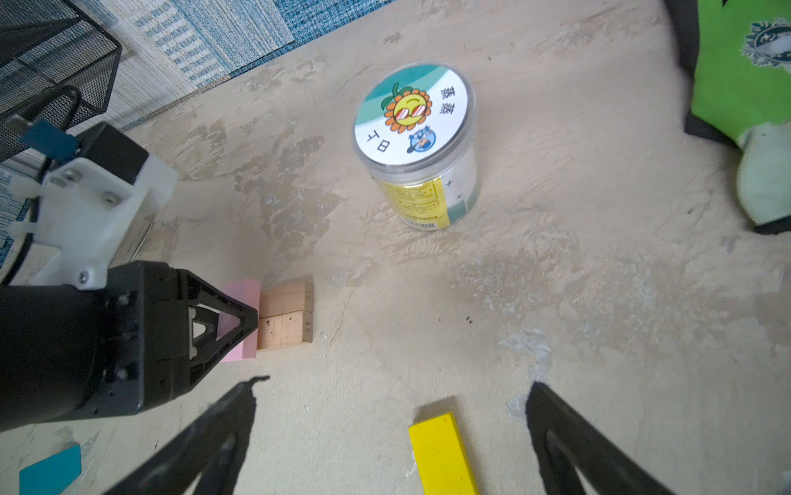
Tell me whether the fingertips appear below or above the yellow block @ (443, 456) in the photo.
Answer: above
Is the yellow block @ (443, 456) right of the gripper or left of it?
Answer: right
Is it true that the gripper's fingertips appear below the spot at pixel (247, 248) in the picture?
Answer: yes
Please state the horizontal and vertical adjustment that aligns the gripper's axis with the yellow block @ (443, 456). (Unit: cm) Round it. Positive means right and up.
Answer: 3, -10
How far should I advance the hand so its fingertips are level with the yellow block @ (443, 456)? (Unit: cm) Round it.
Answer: 4
